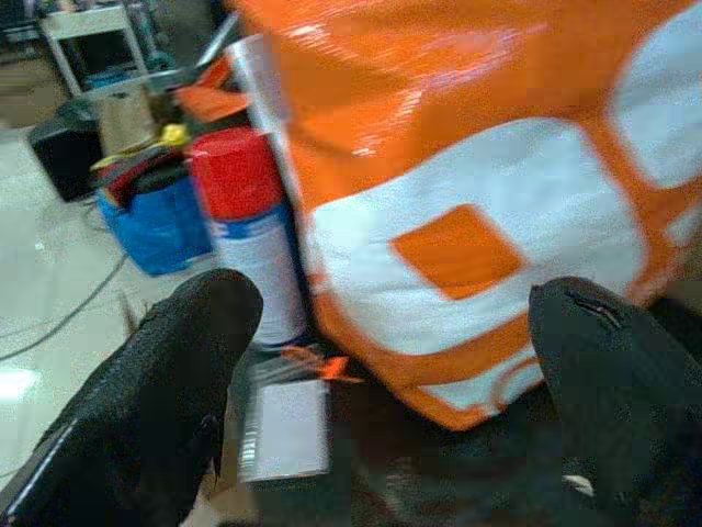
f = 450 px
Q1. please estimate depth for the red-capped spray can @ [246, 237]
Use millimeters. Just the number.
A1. 319

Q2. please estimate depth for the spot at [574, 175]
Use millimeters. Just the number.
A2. 233

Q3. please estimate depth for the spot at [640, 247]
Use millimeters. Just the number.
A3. 282

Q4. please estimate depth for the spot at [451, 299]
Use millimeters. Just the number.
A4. 252

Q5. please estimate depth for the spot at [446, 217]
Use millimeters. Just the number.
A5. 227

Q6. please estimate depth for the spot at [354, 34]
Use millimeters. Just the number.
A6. 194

